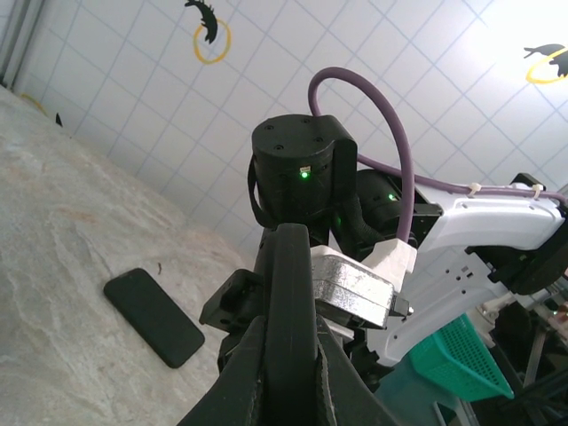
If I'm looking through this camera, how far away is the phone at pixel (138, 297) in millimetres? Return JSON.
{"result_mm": 477}

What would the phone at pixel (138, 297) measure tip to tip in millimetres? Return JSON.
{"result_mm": 147}

